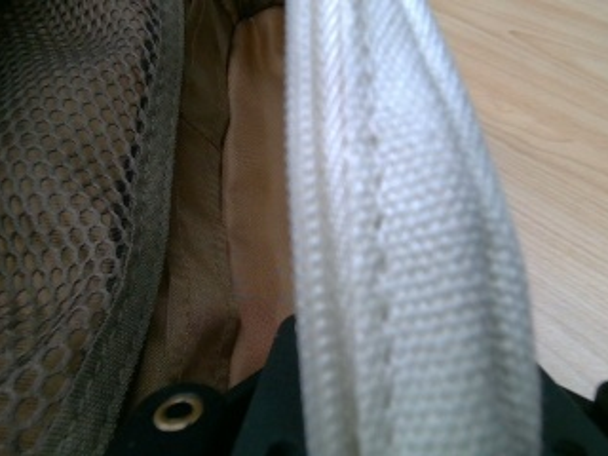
Q1. What's the range from the camera to the surface at 544,42?
[A] 26 cm
[B] 49 cm
A1. [A]

Q2. Where along the depth axis is the surface at 493,130, counting from the camera?
[A] 23 cm
[B] 11 cm
A2. [A]

Q3. Quick one: the surface at 527,97 or the surface at 567,192, which is farther out from the camera?
[A] the surface at 527,97
[B] the surface at 567,192
A3. [A]

Q4. Which one is less deep in the scene, the surface at 489,19 or the surface at 542,162?
[A] the surface at 489,19
[B] the surface at 542,162
A4. [B]

Q5. Check whether the distance from the camera to the surface at 532,173 is below 11 cm.
[A] No
[B] Yes
A5. [A]

